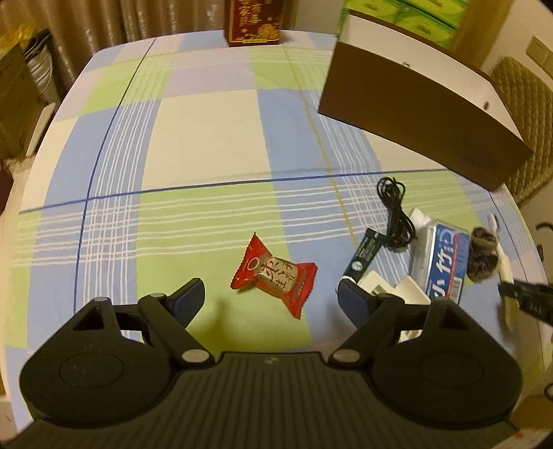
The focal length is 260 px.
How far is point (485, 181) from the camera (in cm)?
31.1
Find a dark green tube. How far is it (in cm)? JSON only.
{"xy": [364, 254], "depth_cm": 23.6}
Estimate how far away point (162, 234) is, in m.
0.234
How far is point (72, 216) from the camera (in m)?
0.228
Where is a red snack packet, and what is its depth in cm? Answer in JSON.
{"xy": [274, 272], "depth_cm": 20.0}
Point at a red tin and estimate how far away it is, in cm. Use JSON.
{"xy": [254, 20], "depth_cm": 37.8}
